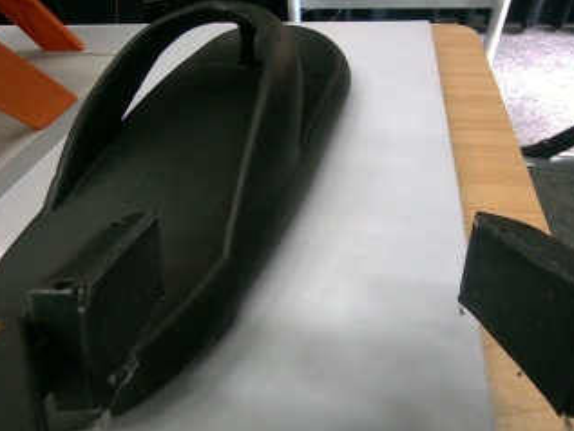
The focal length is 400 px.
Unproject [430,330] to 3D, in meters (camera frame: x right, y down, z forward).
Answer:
(0.050, 0.040, 0.139)

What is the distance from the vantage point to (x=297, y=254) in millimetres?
166

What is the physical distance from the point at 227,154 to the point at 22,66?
13.0 centimetres

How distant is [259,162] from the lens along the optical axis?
0.150 metres

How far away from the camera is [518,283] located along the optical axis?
0.080 m

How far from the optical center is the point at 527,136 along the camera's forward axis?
117.3cm

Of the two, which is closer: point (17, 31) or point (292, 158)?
point (292, 158)

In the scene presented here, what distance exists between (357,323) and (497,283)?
0.209 feet

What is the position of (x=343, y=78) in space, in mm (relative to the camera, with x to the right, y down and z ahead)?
(34, -83, 239)

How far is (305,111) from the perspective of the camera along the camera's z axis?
0.660ft

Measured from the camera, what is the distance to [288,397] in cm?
12.4

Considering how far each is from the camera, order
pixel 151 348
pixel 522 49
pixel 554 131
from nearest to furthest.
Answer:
1. pixel 151 348
2. pixel 554 131
3. pixel 522 49

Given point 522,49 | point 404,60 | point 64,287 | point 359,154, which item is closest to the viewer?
point 64,287

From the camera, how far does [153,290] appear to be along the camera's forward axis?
89 millimetres

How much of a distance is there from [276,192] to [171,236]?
0.143 ft

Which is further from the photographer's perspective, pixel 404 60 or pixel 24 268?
pixel 404 60

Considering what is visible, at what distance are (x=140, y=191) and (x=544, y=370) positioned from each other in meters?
0.150

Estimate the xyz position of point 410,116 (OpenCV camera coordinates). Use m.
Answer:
(0.075, -0.060, 0.242)

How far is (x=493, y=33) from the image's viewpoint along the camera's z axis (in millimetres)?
1345

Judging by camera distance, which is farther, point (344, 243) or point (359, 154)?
point (359, 154)

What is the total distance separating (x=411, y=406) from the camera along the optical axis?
12.1 centimetres

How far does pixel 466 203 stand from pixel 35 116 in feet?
0.803

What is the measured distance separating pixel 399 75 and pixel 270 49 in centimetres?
13.6
